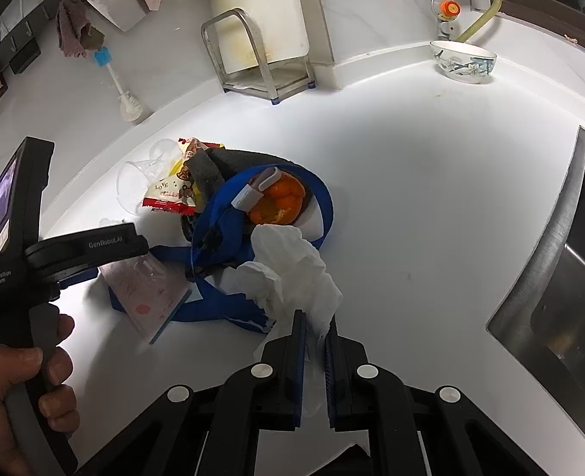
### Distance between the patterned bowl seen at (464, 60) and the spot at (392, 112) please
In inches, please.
7.2

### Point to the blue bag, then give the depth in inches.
(225, 220), 6.8in

